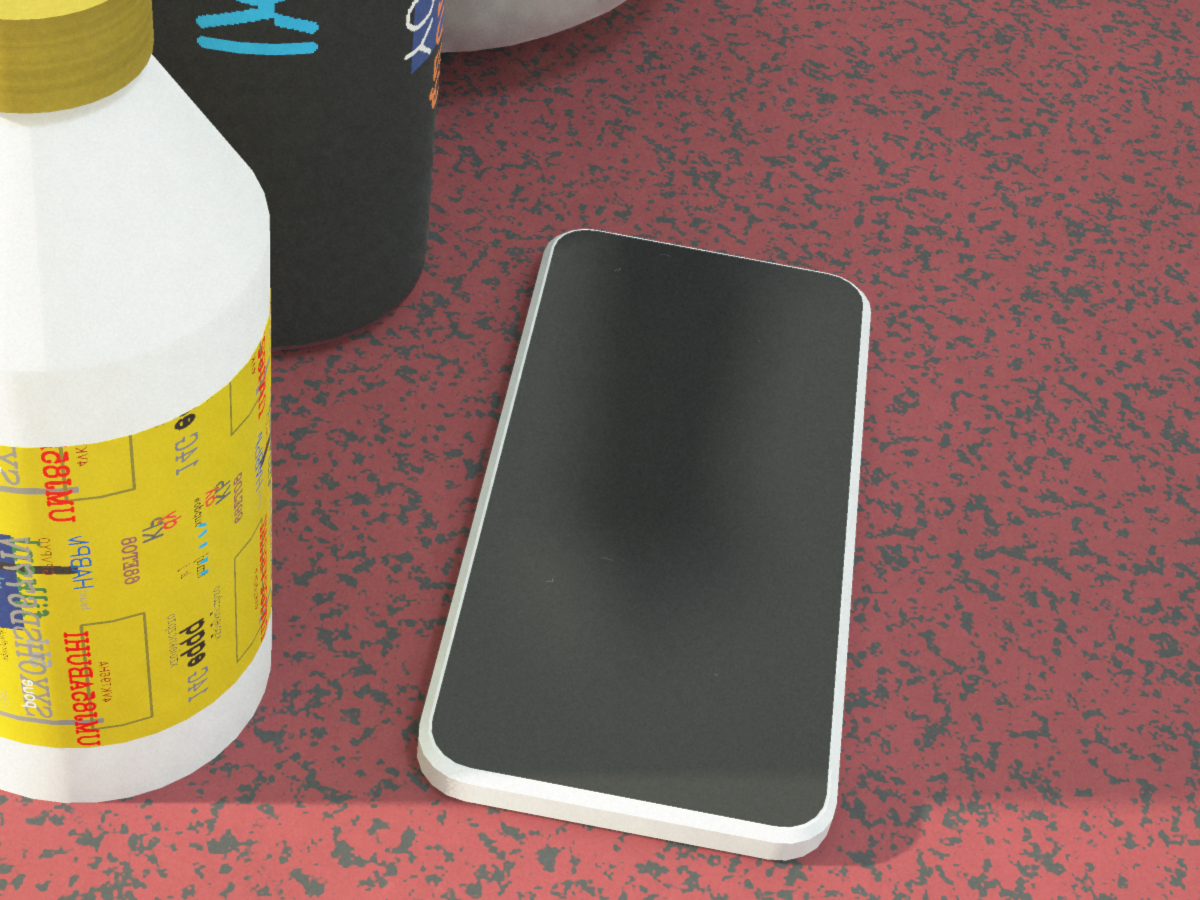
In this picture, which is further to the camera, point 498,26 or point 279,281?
point 498,26

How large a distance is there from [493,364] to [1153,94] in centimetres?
20.1

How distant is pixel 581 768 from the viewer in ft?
1.022

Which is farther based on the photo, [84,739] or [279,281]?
[279,281]

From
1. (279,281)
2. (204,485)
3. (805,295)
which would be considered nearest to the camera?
(204,485)

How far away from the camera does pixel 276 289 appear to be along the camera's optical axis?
1.198ft

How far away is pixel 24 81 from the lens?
22.5 cm

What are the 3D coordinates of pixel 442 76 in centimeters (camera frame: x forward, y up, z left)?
(45.4, 8.8, 3.7)

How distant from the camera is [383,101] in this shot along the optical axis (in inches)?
13.63

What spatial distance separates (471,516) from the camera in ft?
1.174

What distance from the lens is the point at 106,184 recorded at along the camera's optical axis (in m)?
0.236

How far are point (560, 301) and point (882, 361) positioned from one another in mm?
69

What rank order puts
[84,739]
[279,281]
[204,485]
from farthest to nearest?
[279,281]
[84,739]
[204,485]

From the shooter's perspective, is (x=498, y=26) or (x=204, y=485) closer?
(x=204, y=485)

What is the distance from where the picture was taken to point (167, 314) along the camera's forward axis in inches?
9.60

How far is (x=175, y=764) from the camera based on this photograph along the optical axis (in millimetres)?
307

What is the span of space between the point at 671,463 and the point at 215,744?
0.101 meters

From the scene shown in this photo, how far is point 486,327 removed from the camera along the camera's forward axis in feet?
1.294

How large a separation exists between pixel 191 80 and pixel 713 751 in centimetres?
14.5

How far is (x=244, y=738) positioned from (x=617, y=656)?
2.51 inches

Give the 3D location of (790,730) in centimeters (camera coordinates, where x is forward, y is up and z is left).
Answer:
(32.2, -4.7, -3.2)

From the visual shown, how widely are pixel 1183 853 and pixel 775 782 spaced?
0.072m

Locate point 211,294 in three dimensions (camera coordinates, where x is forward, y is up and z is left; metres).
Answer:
(0.248, 0.020, 0.050)
